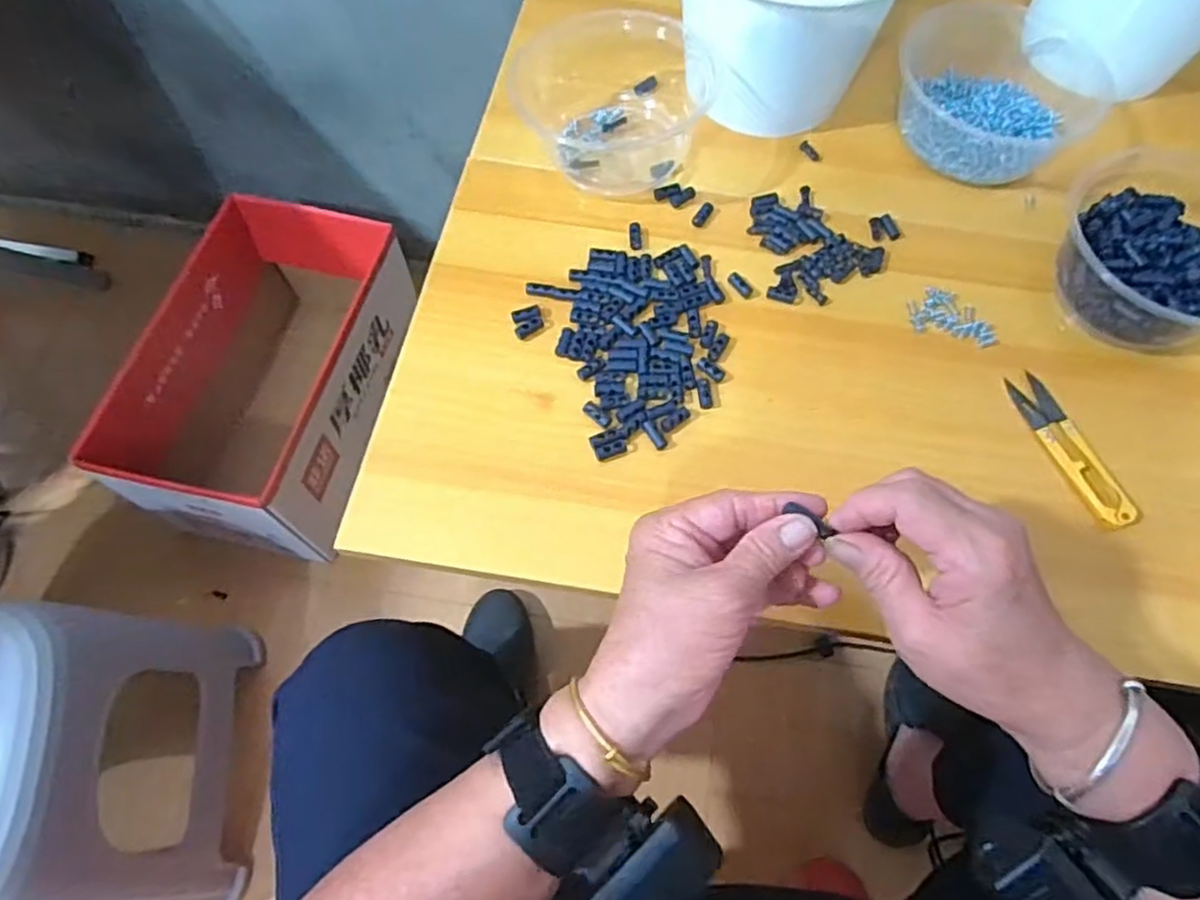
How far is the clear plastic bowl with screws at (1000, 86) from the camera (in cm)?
50.7
